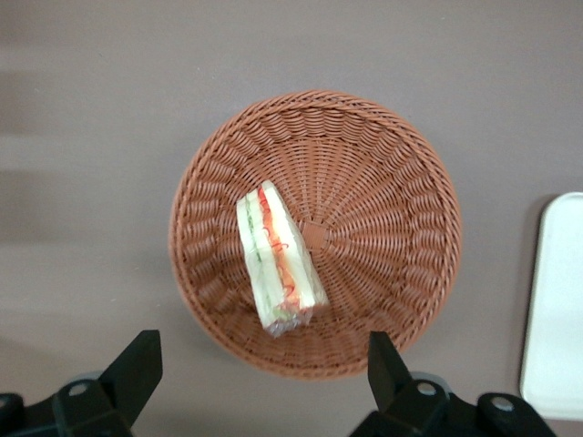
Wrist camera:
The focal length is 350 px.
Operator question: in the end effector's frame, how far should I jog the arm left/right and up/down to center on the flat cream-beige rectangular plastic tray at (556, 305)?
The sideways and vertical offset from the gripper's axis to the flat cream-beige rectangular plastic tray at (556, 305) is 320 millimetres right and 84 millimetres down.
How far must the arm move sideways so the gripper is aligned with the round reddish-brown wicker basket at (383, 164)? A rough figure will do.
The left/right displacement of the round reddish-brown wicker basket at (383, 164) relative to the tool tip is 112 millimetres right.
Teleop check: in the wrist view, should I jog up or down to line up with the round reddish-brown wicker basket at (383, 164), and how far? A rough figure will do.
The up/down offset of the round reddish-brown wicker basket at (383, 164) from the tool axis, in the tool frame, is 78 millimetres up.
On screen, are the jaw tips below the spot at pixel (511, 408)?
No.
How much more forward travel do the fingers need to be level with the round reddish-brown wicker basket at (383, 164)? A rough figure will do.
Ignoring sideways offset, the round reddish-brown wicker basket at (383, 164) is ahead of the fingertips along the gripper's axis by 241 millimetres.
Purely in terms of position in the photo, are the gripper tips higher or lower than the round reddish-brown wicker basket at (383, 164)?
The gripper tips are lower in the photo.
